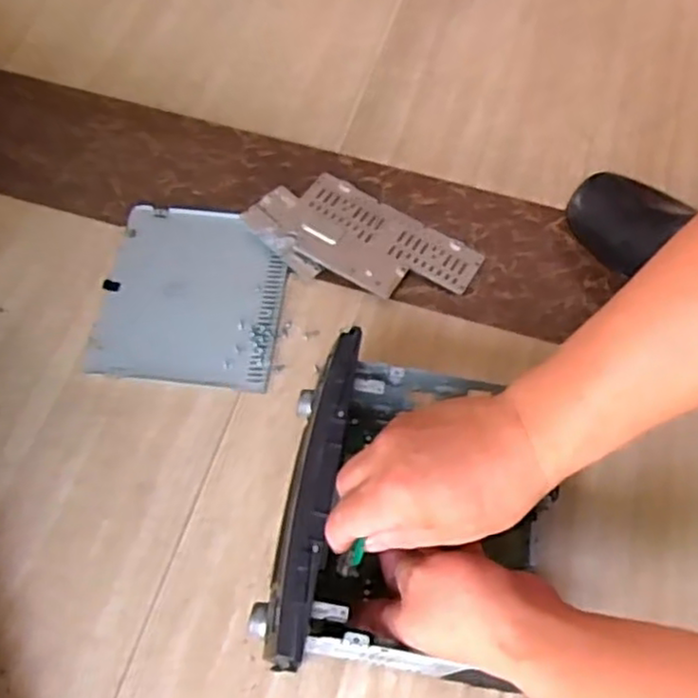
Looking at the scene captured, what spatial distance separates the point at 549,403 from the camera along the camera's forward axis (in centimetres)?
35.0

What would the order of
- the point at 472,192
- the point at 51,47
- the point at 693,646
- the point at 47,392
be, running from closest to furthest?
the point at 693,646, the point at 47,392, the point at 472,192, the point at 51,47

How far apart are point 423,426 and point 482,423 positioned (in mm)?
30

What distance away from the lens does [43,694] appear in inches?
19.25

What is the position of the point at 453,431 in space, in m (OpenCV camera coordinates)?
(0.054, 0.042, 0.369)

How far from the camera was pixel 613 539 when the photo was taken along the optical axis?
54.6cm

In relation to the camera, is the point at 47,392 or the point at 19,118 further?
the point at 19,118

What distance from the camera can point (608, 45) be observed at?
83.1cm

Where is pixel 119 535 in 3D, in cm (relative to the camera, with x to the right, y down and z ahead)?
(-17.3, 14.1, 54.0)

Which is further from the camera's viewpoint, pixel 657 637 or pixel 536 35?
pixel 536 35

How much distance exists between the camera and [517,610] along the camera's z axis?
363mm

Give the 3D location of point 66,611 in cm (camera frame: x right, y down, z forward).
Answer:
(-20.3, 18.9, 51.5)

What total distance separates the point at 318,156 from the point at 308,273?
0.470 feet

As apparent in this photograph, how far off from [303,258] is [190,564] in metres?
0.28

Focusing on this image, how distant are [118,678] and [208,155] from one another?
477mm

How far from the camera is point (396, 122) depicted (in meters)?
0.75

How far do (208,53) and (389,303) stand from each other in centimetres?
36.0

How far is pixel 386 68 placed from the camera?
0.78 meters

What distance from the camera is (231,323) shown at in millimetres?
622

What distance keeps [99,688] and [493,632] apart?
29.2 cm

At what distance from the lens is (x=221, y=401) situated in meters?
0.59

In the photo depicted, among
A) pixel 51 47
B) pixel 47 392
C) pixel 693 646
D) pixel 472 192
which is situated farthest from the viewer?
pixel 51 47

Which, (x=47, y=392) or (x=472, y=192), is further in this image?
(x=472, y=192)
